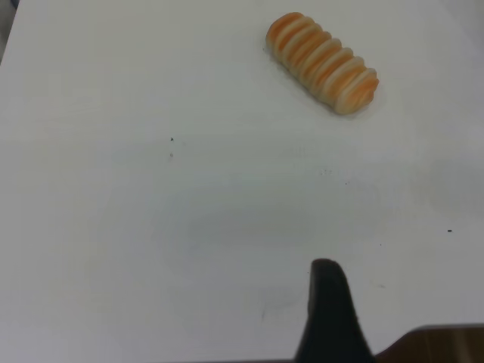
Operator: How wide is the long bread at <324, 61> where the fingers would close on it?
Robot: 2.4 inches
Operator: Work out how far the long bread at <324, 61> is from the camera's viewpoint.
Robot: 19.7 inches
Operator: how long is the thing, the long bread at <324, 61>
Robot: 5.8 inches
